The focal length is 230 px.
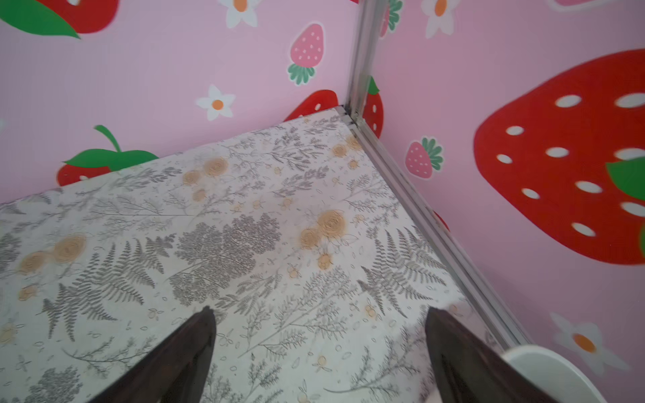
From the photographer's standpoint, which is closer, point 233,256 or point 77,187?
point 233,256

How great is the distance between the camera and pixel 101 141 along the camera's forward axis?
1.225ft

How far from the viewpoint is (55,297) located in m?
0.279

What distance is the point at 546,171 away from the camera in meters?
0.226

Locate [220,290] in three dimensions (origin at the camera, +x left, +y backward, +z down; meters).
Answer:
(0.123, -0.291, 0.111)

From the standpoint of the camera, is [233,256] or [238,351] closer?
[238,351]

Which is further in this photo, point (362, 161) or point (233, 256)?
point (362, 161)

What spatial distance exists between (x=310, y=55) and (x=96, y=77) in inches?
12.63

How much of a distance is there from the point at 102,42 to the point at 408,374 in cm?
53.0

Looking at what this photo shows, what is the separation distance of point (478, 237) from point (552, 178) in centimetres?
11.1

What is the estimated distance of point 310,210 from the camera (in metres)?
0.356

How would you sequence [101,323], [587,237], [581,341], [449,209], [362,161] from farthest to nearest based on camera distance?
[362,161]
[449,209]
[101,323]
[581,341]
[587,237]

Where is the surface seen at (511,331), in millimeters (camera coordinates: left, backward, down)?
(-231, -271, 149)

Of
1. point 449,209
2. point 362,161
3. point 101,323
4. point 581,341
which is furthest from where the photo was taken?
point 362,161

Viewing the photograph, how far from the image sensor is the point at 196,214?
13.65 inches

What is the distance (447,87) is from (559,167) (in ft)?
0.491

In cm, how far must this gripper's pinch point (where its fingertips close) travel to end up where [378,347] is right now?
21.6

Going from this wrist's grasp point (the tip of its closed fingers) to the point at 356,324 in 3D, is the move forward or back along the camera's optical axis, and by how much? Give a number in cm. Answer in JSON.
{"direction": "forward", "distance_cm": 18.1}

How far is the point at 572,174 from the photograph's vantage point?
209 millimetres

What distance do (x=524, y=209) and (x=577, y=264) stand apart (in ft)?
0.205

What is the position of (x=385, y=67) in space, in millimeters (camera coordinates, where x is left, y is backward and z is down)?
(-118, -395, -210)

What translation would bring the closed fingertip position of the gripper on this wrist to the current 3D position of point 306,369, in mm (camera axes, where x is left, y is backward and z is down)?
(12, -157, 127)

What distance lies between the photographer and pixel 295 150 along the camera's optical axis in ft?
1.393

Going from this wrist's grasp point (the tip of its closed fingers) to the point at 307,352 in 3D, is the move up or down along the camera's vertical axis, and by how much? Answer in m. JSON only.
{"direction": "down", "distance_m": 0.115}

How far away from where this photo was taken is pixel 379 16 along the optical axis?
373mm

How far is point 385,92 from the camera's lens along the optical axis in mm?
412

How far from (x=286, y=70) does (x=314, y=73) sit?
0.186ft
